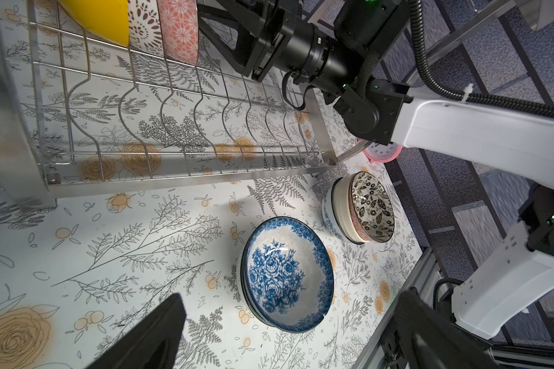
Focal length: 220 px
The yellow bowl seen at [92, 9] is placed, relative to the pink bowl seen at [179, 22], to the left in this shot.
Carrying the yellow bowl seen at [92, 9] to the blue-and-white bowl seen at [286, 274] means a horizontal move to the right in the frame.
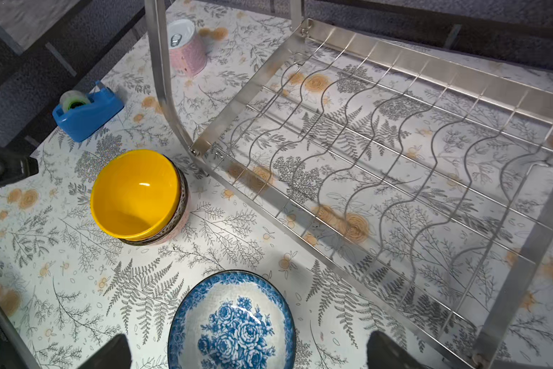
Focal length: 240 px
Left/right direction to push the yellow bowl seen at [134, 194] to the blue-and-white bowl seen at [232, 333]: right.
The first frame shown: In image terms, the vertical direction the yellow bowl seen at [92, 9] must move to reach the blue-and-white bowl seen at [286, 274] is down.
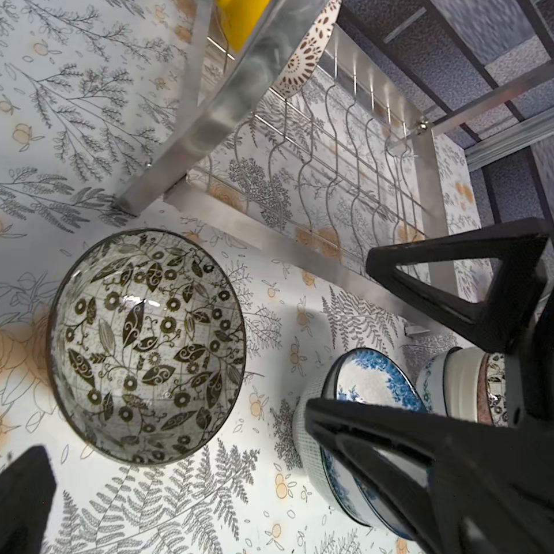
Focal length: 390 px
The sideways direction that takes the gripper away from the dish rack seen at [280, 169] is left.
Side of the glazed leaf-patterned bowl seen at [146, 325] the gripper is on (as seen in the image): right
